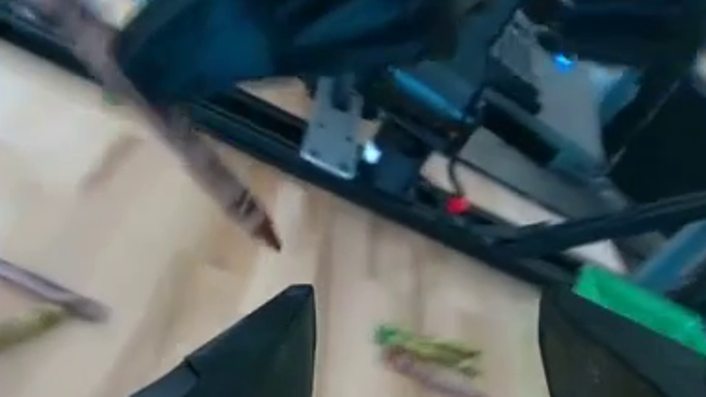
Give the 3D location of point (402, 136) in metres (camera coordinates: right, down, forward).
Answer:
(0.045, -0.056, 0.544)

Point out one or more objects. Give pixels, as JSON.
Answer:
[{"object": "crayon", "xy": [212, 173]}]

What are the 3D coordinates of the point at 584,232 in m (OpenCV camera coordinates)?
(0.224, 0.034, 0.574)

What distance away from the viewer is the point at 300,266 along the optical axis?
18.18 inches

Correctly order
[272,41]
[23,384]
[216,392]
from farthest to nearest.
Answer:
[23,384]
[272,41]
[216,392]

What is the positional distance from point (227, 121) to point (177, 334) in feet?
0.759

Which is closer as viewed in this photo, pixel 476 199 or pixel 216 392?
pixel 216 392

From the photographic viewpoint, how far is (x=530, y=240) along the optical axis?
58.7 centimetres

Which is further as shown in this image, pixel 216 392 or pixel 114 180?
pixel 114 180

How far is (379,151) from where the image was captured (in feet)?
1.826

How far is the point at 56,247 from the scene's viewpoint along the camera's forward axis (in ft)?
1.201

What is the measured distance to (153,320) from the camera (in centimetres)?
36.1

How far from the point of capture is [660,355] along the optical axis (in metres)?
0.076

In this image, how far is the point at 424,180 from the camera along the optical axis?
61.2cm

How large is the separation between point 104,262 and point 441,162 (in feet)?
1.285

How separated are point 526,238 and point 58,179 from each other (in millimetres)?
413

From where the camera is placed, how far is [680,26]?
12.3 cm
